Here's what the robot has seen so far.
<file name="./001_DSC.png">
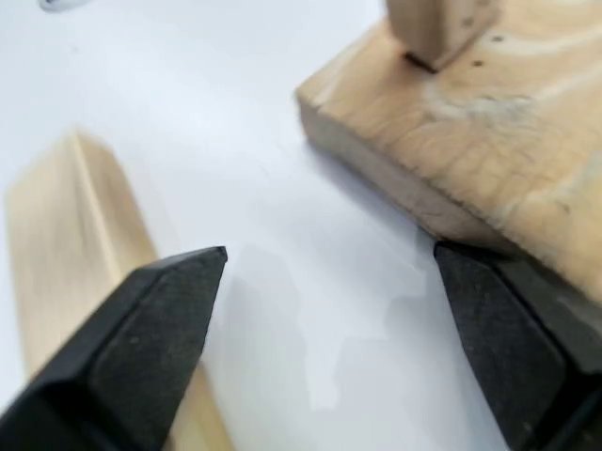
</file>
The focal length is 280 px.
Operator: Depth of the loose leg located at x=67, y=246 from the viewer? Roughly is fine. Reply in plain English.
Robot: Measured from the camera, the loose leg located at x=67, y=246 is 11 centimetres away.
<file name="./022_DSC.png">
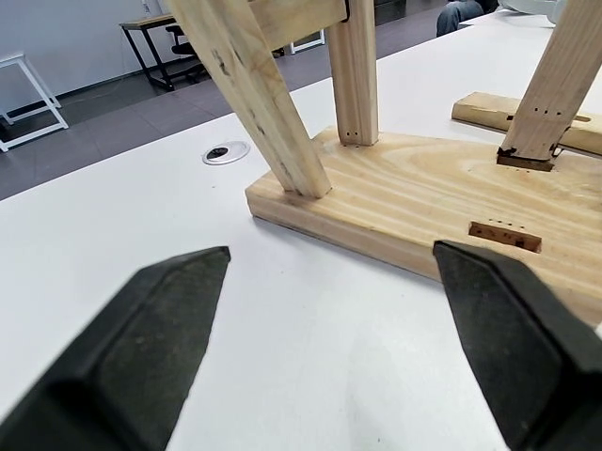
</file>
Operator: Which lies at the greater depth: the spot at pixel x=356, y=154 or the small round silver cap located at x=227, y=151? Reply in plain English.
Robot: Depth comparison of the spot at pixel x=356, y=154 and the small round silver cap located at x=227, y=151: the farther is the small round silver cap located at x=227, y=151.
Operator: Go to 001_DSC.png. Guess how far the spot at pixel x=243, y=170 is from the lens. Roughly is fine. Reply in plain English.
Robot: The camera depth at the spot at pixel x=243, y=170 is 13 centimetres.
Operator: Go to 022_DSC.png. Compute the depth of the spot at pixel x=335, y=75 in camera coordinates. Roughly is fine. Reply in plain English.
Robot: In camera coordinates, the spot at pixel x=335, y=75 has a depth of 24 centimetres.
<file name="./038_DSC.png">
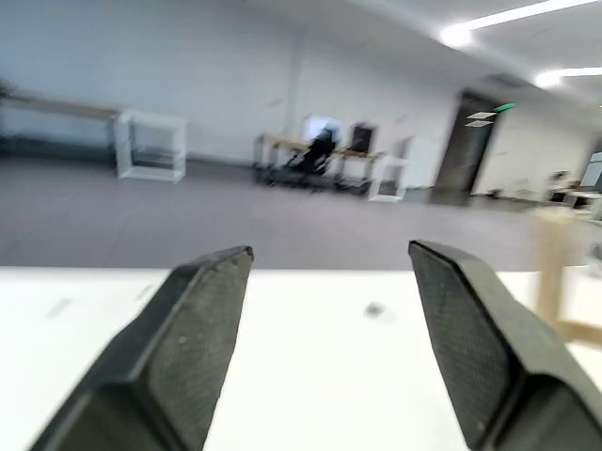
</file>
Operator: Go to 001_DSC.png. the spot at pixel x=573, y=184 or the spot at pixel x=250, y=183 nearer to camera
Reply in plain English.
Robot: Comparing how far the spot at pixel x=573, y=184 and the spot at pixel x=250, y=183 are from the camera, the nearer is the spot at pixel x=573, y=184.
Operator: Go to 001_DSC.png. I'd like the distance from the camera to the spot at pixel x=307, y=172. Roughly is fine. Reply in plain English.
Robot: The spot at pixel x=307, y=172 has a depth from the camera of 12 centimetres.
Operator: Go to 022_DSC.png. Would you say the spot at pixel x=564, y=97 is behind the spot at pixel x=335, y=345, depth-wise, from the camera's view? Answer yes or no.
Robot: yes
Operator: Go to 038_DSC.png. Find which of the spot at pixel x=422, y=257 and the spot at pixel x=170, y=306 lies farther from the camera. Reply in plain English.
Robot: Looking at the spot at pixel x=422, y=257 and the spot at pixel x=170, y=306, the one further back is the spot at pixel x=422, y=257.
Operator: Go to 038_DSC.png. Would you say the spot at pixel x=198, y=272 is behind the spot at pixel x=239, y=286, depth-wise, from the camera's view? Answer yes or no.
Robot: no
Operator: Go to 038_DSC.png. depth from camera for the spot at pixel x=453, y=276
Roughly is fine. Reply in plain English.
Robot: From where the picture was taken, the spot at pixel x=453, y=276 is about 7 centimetres away.
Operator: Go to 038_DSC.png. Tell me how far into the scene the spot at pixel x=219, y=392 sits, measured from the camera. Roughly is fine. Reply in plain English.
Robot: Looking through the camera, the spot at pixel x=219, y=392 is about 7 centimetres away.
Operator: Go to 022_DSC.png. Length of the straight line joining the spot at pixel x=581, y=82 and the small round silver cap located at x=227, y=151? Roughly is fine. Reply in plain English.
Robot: The direct distance between the spot at pixel x=581, y=82 and the small round silver cap located at x=227, y=151 works out to 33 centimetres.
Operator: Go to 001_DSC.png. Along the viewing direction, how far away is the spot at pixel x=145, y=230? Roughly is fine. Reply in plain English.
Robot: Looking through the camera, the spot at pixel x=145, y=230 is about 12 centimetres away.
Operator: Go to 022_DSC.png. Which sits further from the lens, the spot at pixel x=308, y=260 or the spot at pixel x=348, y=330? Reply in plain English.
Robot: Of the spot at pixel x=348, y=330 and the spot at pixel x=308, y=260, the one sitting further away is the spot at pixel x=308, y=260.
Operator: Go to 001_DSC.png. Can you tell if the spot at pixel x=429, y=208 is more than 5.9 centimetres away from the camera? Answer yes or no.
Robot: yes
